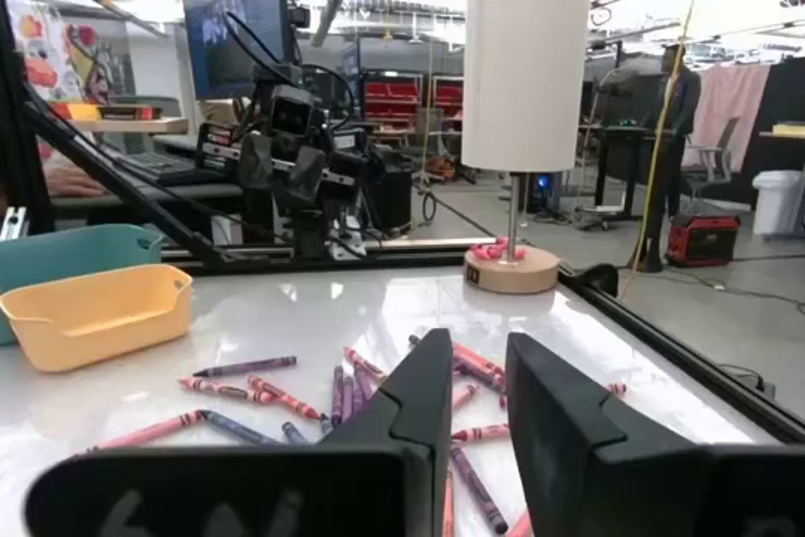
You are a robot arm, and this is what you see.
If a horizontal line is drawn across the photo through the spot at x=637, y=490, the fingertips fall above it.
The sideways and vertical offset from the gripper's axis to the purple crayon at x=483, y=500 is 2.4 centimeters to the right and 20.8 centimeters down.
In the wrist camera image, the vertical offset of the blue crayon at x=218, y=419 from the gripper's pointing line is 19.4 centimeters down.
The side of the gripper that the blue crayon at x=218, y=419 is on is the left.
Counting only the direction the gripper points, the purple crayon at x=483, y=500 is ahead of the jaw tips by 15.7 centimeters.
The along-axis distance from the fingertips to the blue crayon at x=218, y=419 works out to 22.5 centimeters.
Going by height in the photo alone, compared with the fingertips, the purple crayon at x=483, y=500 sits lower.
